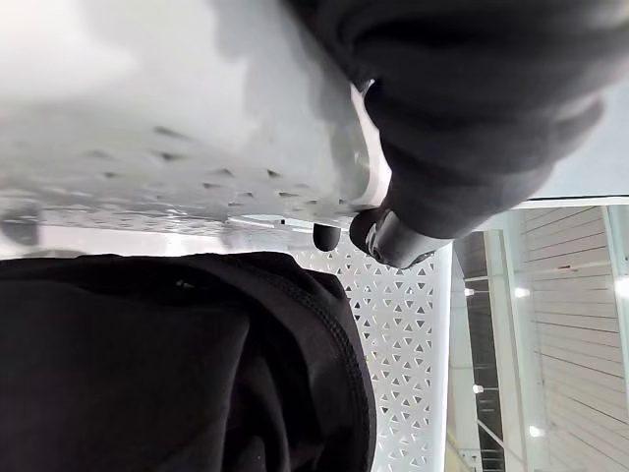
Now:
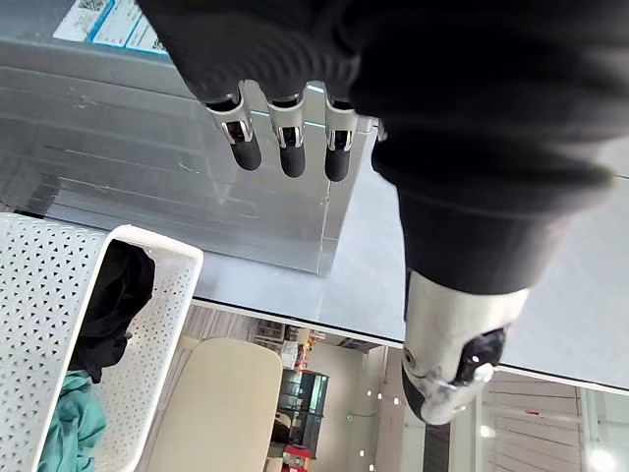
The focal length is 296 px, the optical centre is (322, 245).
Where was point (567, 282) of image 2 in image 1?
hidden
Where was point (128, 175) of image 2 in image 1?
hidden
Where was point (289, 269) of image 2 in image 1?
hidden
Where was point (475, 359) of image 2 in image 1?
on the gripper
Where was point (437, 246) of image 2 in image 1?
on the gripper
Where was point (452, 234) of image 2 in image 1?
on the gripper
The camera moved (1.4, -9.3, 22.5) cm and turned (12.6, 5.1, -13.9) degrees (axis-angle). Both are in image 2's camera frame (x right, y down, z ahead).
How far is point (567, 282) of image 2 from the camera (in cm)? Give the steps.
In image 1: hidden, so can't triangulate
Estimated depth ≈ 90.8 cm
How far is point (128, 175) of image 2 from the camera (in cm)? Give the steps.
In image 1: hidden, so can't triangulate
Estimated depth ≈ 39.7 cm
